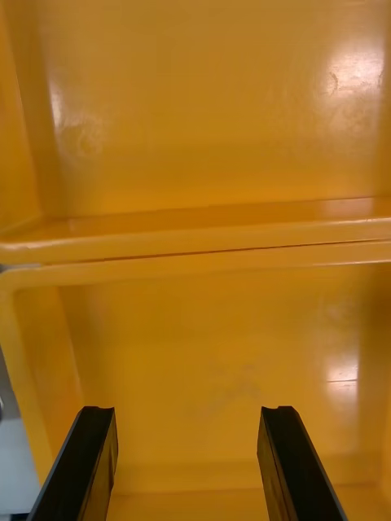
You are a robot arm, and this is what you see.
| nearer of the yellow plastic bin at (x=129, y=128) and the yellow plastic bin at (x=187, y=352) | the yellow plastic bin at (x=129, y=128) |
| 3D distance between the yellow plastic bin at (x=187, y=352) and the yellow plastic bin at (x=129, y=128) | 199 millimetres |
